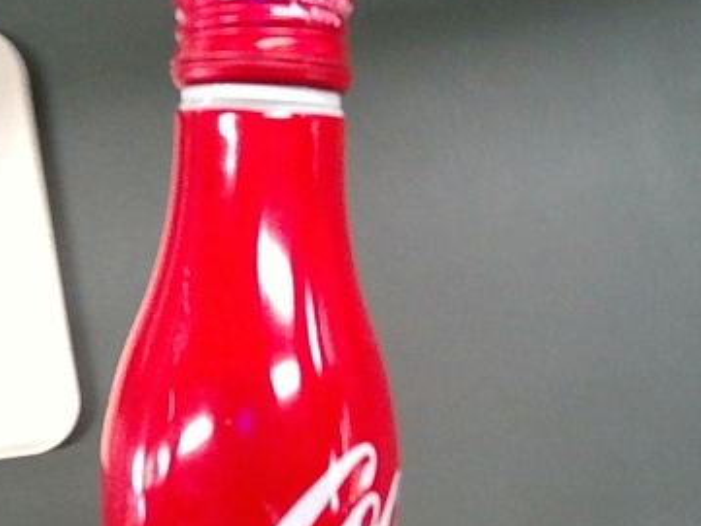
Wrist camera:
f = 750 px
how far away is point (247, 466) from the bottle @ (251, 433)
(Unit: centimetres)
=> 0.5
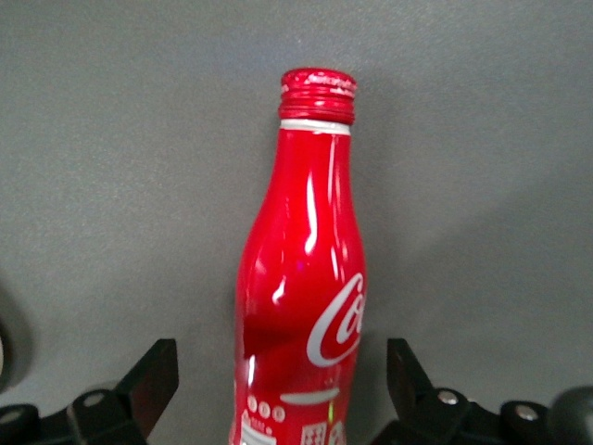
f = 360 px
how far away is point (92, 311) from the red bottle @ (301, 278)
(Unit: centimetres)
=> 12.2
